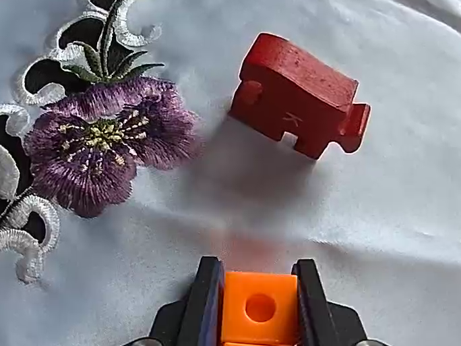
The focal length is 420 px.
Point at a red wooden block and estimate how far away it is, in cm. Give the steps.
Pixel: (288, 92)
Edge pixels: (241, 67), (362, 138)
Apparent size = √((362 − 241)² + (138 − 67)²) = 140 px
Physical size ≈ 4.5 cm
Depth = focal length × physical size / apparent size = 420 × 4.5 / 140 = 13.5 cm
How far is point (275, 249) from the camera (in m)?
0.13
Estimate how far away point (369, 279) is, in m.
0.14
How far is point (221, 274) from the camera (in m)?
0.11
